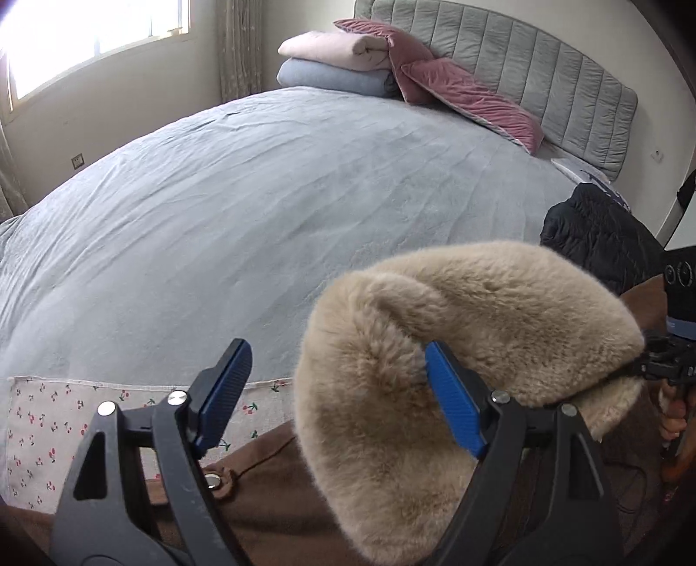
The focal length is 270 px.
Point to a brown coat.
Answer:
(270, 514)

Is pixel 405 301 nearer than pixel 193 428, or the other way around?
pixel 193 428

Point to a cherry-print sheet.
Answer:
(44, 418)

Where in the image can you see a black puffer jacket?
[600, 235]

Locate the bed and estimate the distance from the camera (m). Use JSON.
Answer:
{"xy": [261, 196], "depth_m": 0.383}

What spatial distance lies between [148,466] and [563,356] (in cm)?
32.6

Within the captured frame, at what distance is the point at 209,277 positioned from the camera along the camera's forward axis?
0.901 feet

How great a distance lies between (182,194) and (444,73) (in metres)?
1.088

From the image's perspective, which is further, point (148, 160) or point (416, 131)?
point (416, 131)

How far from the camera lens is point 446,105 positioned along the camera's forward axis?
3.016 feet

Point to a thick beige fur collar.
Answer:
[478, 314]

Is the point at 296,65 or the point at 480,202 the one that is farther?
the point at 296,65

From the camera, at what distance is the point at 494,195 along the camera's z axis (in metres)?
0.471

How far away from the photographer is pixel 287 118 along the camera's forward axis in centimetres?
65.3

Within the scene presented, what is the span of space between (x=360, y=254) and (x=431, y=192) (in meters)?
0.221

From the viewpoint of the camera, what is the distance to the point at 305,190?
401 millimetres

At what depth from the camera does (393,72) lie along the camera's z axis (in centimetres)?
83.7

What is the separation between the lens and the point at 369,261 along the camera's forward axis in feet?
1.017

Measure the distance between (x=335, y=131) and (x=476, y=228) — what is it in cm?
43.0

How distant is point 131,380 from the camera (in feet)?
0.605

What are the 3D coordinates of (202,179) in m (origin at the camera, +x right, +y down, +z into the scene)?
(-0.245, -0.178, 0.411)

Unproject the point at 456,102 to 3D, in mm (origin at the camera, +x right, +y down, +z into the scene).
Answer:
(460, -699, 814)

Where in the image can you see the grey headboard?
(543, 65)
